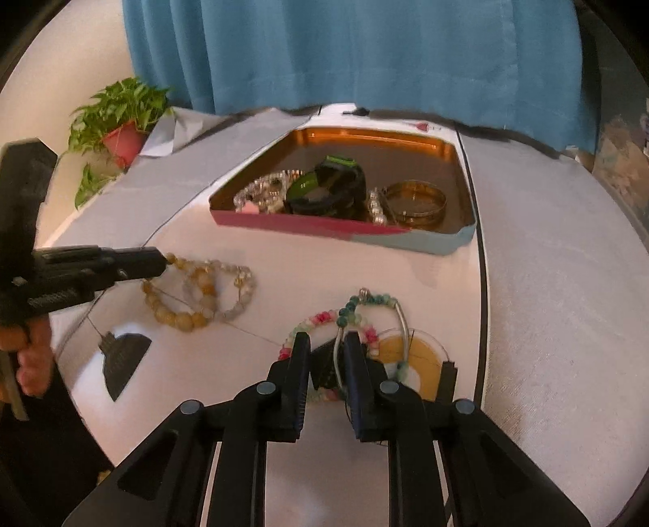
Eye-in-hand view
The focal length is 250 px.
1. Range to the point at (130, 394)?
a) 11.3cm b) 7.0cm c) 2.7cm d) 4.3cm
a
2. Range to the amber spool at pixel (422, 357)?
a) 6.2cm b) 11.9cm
b
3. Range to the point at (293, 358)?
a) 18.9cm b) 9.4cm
b
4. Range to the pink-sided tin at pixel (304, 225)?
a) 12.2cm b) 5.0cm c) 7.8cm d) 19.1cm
d
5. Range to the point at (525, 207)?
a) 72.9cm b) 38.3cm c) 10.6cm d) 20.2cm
d
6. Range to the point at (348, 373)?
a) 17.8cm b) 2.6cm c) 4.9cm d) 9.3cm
d
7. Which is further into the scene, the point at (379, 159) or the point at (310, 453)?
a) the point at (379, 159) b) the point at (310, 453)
a
